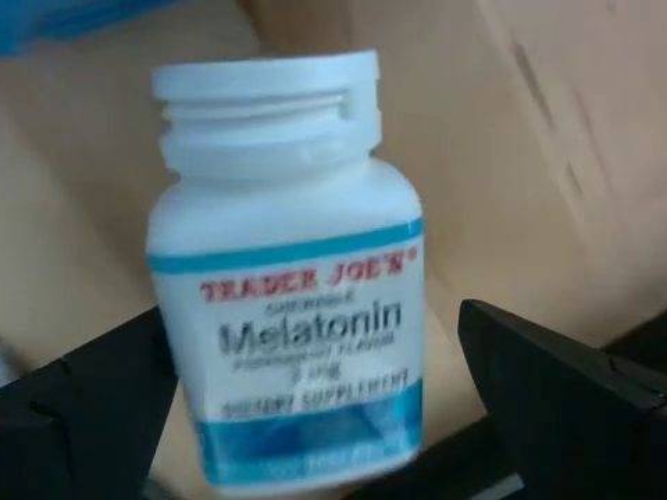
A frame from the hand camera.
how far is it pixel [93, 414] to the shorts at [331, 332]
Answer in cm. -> I'd need a view that shows the shorts, and this one doesn't.
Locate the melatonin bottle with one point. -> [288, 264]
